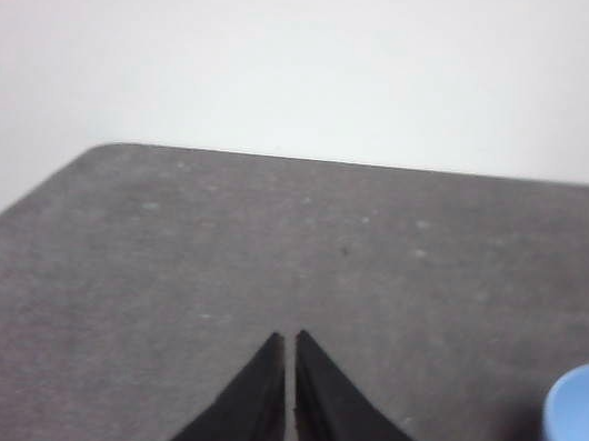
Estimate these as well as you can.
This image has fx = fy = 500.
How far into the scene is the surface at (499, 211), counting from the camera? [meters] Approx. 0.630 m
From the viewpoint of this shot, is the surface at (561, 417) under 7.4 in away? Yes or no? No
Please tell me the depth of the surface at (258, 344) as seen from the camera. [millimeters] Approx. 355 mm
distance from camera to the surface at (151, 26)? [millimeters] Approx. 664 mm
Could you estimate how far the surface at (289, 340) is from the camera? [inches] Approx. 14.3 in
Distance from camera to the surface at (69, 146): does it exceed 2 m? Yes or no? No
